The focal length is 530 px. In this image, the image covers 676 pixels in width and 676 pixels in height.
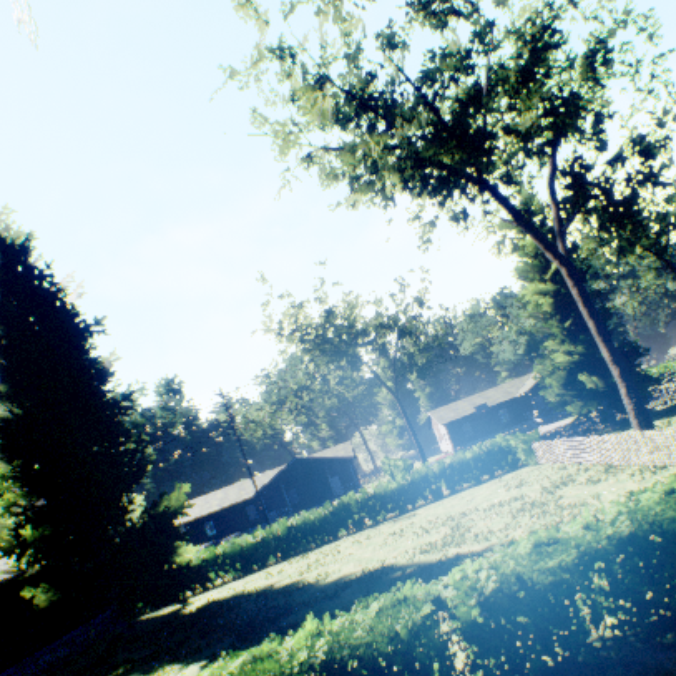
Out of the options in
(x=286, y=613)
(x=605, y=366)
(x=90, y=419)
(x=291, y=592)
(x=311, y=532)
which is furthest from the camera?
(x=605, y=366)

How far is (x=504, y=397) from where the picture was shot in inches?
2548

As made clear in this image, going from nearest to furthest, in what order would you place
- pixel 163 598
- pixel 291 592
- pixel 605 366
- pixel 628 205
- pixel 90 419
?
pixel 291 592, pixel 628 205, pixel 163 598, pixel 90 419, pixel 605 366

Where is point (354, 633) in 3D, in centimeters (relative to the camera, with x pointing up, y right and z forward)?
(-402, 23, 674)

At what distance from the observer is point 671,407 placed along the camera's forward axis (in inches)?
1218

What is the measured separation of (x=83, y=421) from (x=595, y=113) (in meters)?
28.6

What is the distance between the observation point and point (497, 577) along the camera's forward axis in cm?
678

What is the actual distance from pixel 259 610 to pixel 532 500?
35.8ft

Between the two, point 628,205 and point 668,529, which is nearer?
point 668,529

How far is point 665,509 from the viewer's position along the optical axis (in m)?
6.78

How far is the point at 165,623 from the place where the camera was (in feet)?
78.5

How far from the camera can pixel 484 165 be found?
21.2 metres

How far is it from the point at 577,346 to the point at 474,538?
19271 mm

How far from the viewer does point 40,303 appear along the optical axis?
2595 centimetres

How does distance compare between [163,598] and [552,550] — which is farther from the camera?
[163,598]

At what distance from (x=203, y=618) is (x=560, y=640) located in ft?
62.0

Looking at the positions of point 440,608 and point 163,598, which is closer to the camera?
point 440,608

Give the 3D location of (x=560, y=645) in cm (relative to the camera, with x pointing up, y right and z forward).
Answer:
(-410, 297, 633)

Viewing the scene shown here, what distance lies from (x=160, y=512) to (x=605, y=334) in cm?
2193

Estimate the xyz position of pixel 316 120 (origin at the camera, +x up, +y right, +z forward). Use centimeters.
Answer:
(821, -66, 2212)

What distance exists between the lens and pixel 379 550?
70.4ft

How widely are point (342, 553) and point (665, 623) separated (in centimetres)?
1937

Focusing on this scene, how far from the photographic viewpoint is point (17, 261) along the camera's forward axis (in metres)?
26.8
